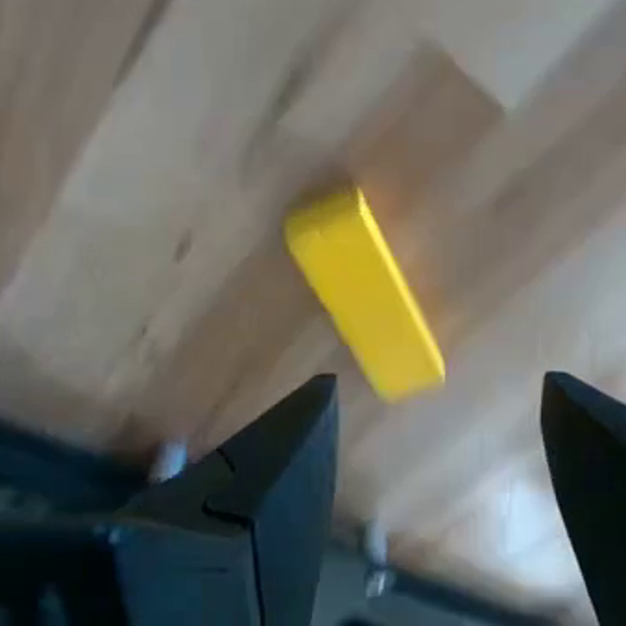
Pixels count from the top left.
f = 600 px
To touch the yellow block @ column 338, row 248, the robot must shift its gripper 3 centimetres to the left, 1 centimetre up and 8 centimetres forward.
